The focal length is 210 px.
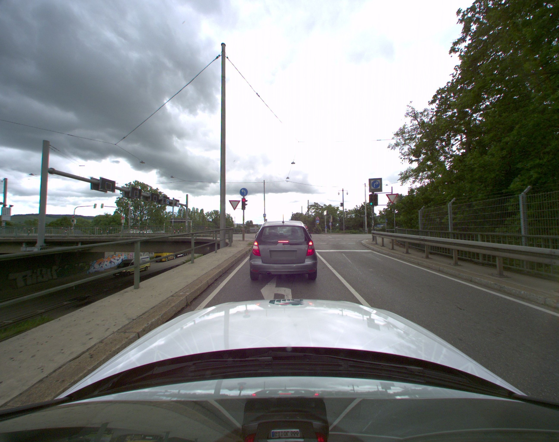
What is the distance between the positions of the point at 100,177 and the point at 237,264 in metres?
22.9

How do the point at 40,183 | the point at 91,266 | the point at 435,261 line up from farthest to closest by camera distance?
the point at 91,266 > the point at 40,183 > the point at 435,261

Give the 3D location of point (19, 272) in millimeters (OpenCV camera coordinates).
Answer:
(-33587, 6654, 26618)

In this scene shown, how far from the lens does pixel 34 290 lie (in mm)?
26445

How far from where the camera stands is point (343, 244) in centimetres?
1436

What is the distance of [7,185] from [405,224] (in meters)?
65.3

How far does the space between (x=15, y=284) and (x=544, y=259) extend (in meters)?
45.3

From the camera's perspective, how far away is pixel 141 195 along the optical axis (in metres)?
28.3

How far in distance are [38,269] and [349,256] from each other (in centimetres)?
4182

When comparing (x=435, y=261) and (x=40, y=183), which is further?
(x=40, y=183)

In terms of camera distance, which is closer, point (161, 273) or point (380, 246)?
point (380, 246)

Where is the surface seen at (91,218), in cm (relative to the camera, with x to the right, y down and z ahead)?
(-5330, -34, 5821)

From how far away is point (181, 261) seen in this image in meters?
49.5

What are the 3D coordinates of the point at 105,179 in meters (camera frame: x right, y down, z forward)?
(-18.64, -4.15, 21.89)

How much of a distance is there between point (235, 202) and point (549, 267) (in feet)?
47.3

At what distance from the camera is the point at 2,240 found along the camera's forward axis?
16921 mm

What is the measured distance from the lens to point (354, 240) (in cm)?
1806

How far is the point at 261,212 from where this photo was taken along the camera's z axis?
43751mm

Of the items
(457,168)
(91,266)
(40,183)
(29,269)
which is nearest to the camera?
(457,168)

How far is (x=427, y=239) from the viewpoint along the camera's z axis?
7.74 metres

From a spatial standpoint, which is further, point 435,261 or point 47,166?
point 47,166

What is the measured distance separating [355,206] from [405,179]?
31.9 m

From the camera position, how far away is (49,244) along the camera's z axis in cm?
1715
